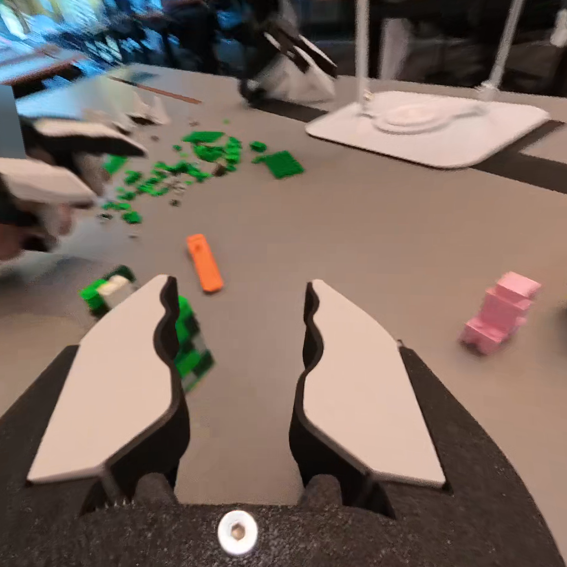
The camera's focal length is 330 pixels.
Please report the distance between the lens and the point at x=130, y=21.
Approximately 4023 mm.
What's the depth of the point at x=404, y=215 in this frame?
Approximately 303 mm.
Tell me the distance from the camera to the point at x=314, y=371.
Approximately 83 mm.
